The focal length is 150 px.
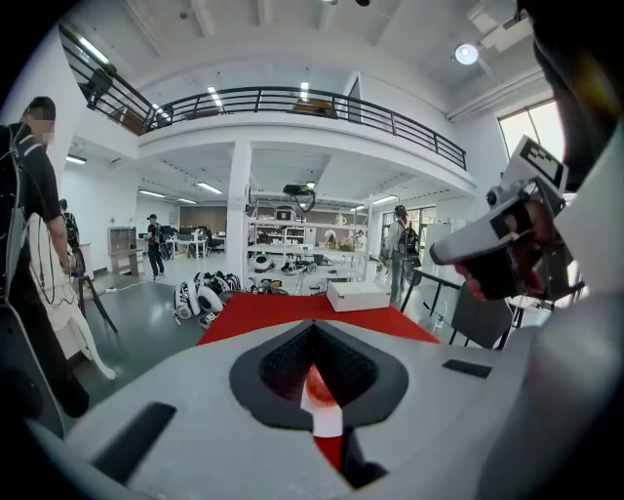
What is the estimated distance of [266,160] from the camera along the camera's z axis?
9.801 ft

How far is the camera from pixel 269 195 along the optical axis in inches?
85.27

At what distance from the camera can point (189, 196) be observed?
4.818 metres

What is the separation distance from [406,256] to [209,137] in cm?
359.6

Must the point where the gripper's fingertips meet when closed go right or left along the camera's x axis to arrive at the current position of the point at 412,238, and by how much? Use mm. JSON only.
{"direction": "right", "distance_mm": 1532}

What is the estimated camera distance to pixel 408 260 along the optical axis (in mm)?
2012

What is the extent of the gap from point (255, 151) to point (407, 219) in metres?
3.088

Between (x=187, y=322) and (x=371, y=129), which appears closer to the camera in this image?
(x=187, y=322)

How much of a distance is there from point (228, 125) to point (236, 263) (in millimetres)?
2154

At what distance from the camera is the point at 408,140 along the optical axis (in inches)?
93.34

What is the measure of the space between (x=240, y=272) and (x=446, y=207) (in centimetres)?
568.9

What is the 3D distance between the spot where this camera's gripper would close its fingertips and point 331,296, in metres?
0.519

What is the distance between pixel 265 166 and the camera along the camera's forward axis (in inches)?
129.42

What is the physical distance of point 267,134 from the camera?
6.055 ft

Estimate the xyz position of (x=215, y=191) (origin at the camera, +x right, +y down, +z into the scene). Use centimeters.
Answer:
(-301.0, -176.1, 400.4)

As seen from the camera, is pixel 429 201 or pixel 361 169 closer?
pixel 361 169

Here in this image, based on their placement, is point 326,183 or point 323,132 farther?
point 326,183

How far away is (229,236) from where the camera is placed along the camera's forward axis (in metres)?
1.988

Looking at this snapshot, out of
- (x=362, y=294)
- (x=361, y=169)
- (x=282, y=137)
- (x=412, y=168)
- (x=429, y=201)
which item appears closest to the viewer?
(x=362, y=294)

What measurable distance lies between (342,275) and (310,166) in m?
2.605

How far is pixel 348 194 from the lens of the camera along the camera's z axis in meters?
5.408

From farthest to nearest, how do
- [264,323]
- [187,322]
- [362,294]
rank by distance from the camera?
[187,322]
[362,294]
[264,323]

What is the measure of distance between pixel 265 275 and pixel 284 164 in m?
2.599

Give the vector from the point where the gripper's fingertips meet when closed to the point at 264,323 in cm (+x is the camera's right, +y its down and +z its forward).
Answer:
(-16.0, 19.4, 32.6)

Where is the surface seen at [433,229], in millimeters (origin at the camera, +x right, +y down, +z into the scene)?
(3662, -564, 3675)

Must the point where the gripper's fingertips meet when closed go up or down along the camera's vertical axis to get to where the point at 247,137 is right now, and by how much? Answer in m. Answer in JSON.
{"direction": "up", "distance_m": 1.725}

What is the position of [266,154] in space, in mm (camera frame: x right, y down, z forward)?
(-940, -1948, 2717)
